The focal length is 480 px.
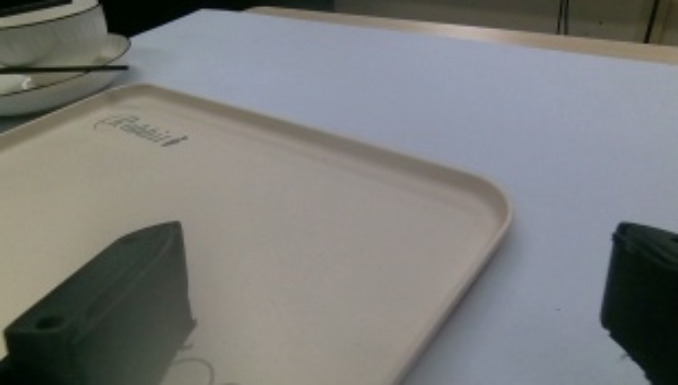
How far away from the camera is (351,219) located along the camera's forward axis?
25.3cm

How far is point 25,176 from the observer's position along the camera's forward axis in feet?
1.109

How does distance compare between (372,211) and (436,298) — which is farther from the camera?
(372,211)

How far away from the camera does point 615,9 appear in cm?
140.0

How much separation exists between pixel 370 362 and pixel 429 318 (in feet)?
0.094

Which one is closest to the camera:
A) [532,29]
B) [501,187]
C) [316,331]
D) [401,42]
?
[316,331]

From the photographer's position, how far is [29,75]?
0.501 meters

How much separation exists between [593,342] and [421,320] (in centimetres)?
6.6

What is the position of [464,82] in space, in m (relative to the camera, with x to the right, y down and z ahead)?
(0.103, -0.090, 0.389)

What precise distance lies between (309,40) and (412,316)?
402 millimetres

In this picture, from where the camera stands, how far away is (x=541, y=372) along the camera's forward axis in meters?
0.169

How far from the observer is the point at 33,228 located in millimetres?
283

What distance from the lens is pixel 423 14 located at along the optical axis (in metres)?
1.750

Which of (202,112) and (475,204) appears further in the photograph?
(202,112)

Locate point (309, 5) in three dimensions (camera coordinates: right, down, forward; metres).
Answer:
(-0.099, -0.636, 1.649)

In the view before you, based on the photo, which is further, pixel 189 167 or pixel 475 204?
pixel 189 167

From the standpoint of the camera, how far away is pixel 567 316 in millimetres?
188

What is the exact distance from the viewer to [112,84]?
1.570 feet

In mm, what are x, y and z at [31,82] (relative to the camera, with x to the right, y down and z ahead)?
(-316, -113, 500)

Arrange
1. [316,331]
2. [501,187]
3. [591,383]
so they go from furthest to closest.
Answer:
1. [501,187]
2. [316,331]
3. [591,383]

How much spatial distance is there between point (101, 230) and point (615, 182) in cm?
28.9

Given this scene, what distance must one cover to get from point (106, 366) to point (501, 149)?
27.5 cm

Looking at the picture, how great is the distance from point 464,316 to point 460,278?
0.051ft
